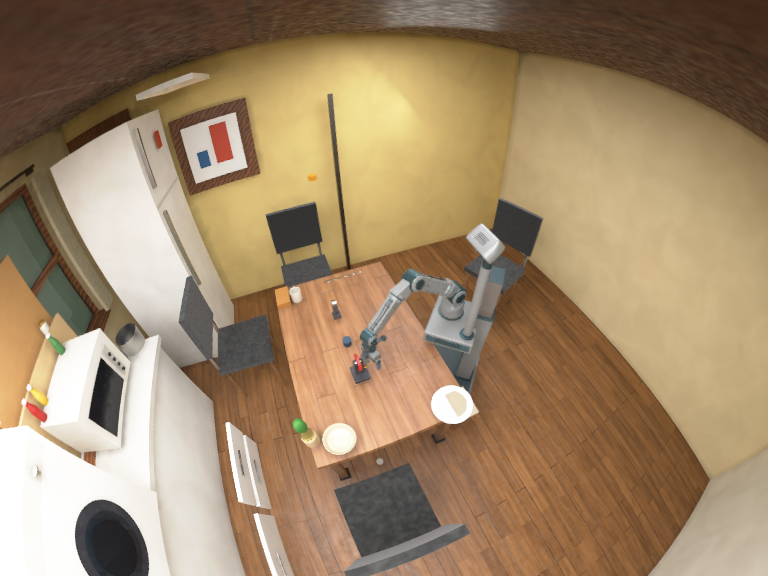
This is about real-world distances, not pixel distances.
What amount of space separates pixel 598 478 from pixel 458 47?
4134mm

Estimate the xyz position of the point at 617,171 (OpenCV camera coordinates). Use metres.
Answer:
(2.167, -1.081, 1.928)

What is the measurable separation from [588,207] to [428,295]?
78.58 inches

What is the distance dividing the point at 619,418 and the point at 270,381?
325.5 cm

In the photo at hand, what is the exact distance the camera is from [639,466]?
1.492 m

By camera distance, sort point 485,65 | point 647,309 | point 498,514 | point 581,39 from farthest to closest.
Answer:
point 485,65 → point 647,309 → point 498,514 → point 581,39

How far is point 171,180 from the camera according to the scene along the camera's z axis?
178.0cm

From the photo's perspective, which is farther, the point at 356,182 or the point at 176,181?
the point at 356,182

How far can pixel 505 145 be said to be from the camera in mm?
3168

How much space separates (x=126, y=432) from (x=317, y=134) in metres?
2.721

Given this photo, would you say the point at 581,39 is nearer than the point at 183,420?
Yes

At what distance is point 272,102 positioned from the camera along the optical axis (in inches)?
78.52

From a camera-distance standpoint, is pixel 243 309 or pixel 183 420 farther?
pixel 243 309

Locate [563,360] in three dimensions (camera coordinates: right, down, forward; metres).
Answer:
(1.756, 0.709, 2.408)

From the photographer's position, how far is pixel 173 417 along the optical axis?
1436mm

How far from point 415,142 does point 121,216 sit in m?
2.740

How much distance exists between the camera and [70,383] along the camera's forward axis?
0.843 meters

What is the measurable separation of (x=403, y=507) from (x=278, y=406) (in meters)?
1.378

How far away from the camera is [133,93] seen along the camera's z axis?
1353 millimetres

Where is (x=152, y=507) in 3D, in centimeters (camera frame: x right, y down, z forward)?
(-108.1, 102.5, 76.1)

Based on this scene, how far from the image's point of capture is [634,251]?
6.595 feet

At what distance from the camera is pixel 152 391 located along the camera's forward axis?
1.275m

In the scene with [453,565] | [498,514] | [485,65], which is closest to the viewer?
[453,565]
